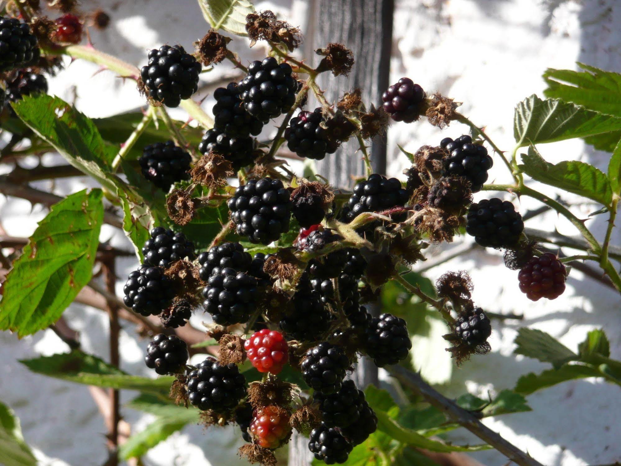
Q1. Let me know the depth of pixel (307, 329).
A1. 28.2 cm

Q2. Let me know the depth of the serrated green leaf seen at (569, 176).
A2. 30.8 cm

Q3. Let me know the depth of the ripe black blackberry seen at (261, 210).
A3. 27.5 cm

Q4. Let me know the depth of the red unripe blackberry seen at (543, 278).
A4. 29.5 cm

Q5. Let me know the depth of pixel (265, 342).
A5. 27.5 cm

